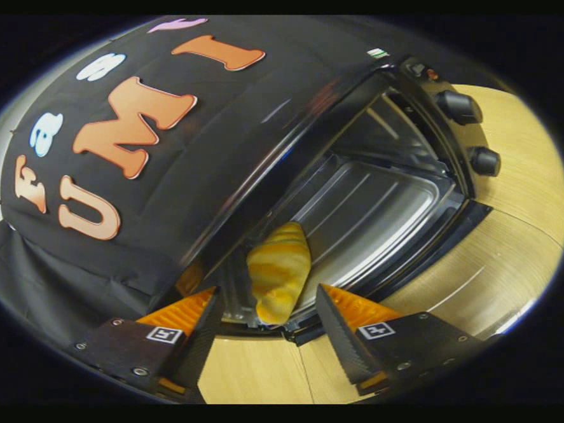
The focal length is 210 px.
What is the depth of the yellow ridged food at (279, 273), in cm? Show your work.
True size ≈ 6.3 cm
Endpoints: (251, 279), (309, 268)
Size in the image = √((309 - 251)² + (279 - 268)²) = 59 px
Distance from the camera = focal length · true size / size in the image = 210 · 6.3 / 59 = 22.4 cm
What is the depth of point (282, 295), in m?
0.188
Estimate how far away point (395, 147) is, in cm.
14.8
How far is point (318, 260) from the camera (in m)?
0.214
